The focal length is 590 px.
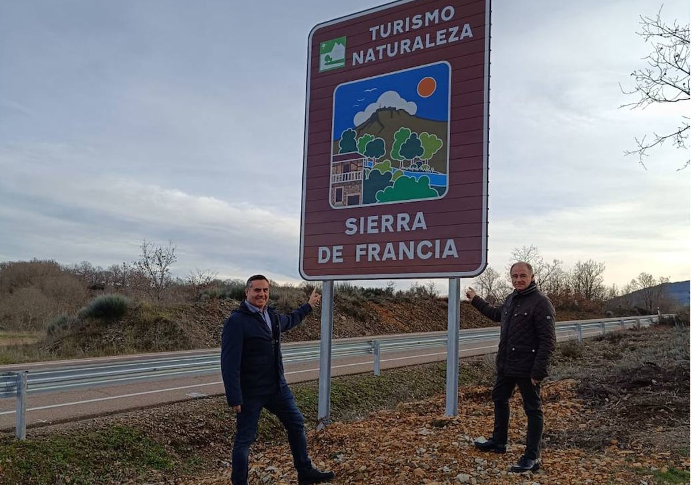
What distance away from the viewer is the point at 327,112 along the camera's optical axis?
7.78 metres

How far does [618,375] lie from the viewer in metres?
8.84

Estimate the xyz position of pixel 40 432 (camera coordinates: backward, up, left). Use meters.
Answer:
(-6.97, -2.25, 3.63)

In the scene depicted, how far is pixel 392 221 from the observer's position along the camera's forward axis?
7000 millimetres

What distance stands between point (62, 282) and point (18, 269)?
11125mm

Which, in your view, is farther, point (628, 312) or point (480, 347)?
point (628, 312)

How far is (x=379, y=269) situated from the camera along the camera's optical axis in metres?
6.98

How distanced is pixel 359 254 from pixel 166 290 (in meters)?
23.5

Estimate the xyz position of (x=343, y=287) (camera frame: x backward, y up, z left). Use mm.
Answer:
(-34625, -2666, 119)

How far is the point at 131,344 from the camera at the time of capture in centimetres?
1878

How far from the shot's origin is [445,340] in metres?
15.7

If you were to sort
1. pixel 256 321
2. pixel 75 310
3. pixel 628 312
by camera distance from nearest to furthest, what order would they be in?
1. pixel 256 321
2. pixel 75 310
3. pixel 628 312

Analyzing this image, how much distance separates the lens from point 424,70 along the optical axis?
7027 mm

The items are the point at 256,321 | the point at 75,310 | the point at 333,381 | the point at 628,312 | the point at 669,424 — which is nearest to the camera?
the point at 256,321

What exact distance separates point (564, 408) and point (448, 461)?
9.36 feet

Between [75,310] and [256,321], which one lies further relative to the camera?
[75,310]

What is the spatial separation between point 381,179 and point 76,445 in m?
4.69

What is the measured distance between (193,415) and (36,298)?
1532 inches

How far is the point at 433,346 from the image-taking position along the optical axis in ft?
55.4

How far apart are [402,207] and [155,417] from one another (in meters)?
4.40

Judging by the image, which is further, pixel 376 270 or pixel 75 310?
pixel 75 310

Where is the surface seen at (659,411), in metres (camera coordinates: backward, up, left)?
(-6.70, -1.92, -3.57)

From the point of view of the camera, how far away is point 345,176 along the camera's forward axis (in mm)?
7484
